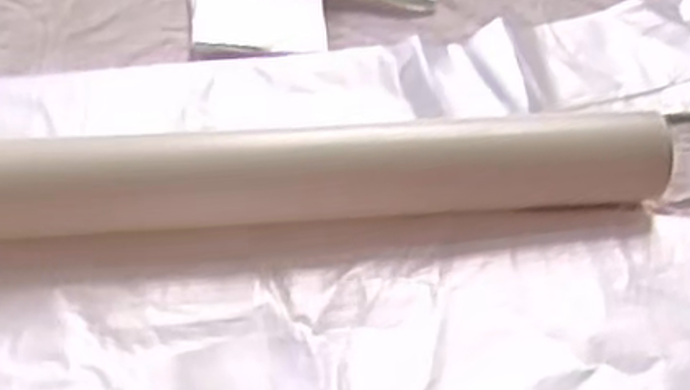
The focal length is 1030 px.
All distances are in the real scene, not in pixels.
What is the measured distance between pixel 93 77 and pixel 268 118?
0.082 metres

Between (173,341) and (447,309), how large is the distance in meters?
0.107

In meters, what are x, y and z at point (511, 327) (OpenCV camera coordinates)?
(0.065, 0.052, 0.403)

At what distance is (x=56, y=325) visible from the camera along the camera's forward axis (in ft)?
1.256

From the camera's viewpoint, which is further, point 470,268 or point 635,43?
point 635,43

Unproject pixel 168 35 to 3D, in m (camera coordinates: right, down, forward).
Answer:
(-0.084, -0.076, 0.491)

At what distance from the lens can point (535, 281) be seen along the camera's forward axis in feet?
1.368

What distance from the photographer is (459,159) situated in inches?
17.29

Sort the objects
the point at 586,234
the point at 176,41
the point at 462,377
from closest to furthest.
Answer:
the point at 462,377, the point at 586,234, the point at 176,41

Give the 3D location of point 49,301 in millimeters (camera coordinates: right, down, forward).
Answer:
(-113, 40, 389)

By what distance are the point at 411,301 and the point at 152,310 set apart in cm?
10.1

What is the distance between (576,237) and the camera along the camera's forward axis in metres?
0.435

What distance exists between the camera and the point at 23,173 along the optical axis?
0.403 meters

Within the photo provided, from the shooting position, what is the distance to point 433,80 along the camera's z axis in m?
0.473

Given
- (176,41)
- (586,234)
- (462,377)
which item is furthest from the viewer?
(176,41)

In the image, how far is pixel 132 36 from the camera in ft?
1.613

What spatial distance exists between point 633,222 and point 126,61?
0.239 m

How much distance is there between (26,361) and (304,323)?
0.104m

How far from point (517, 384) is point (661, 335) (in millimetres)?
64

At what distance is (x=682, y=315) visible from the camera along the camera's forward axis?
41.3 cm

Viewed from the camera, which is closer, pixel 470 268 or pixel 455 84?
pixel 470 268

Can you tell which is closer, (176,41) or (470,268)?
(470,268)

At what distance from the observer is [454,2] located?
20.71 inches
